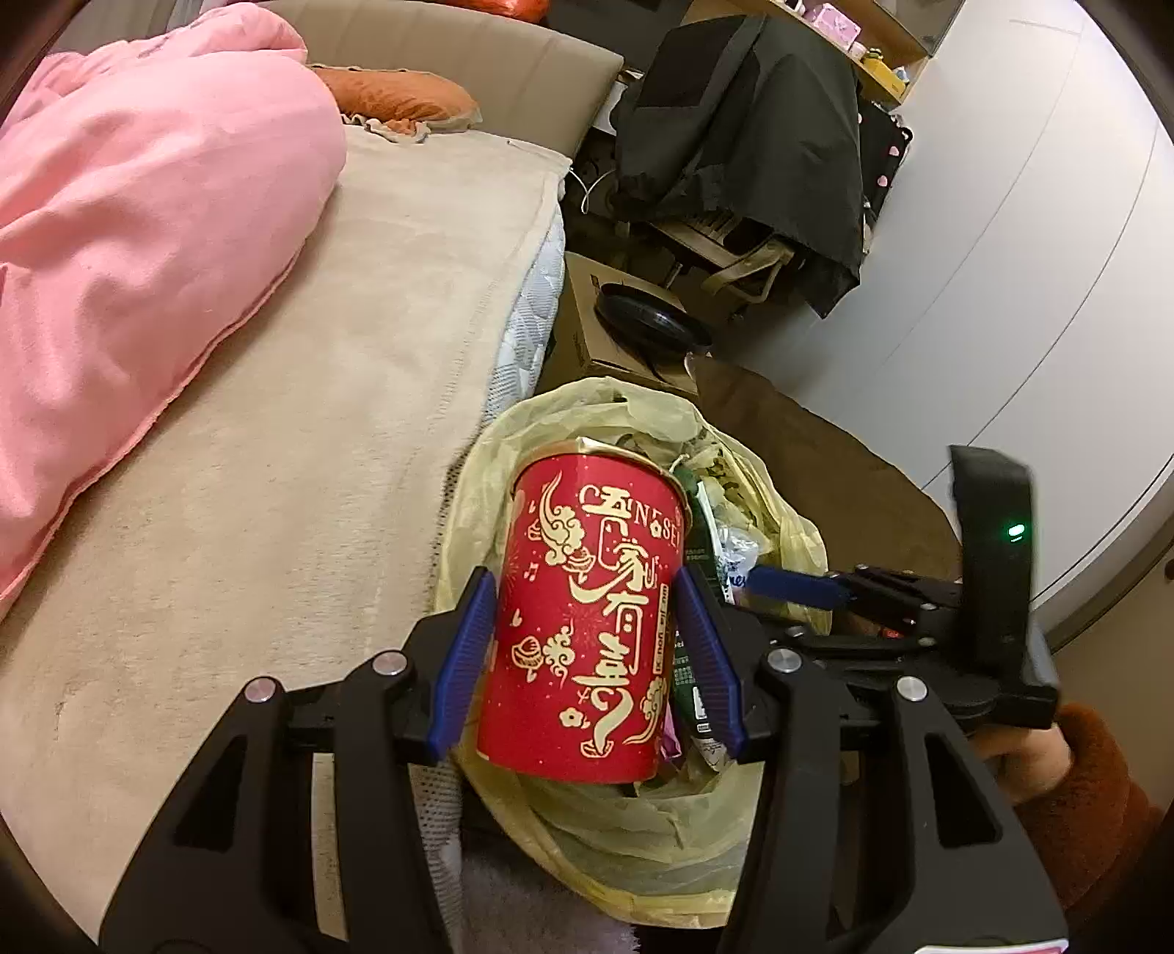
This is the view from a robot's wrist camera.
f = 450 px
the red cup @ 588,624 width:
43 millimeters.
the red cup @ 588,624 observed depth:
98 millimeters.
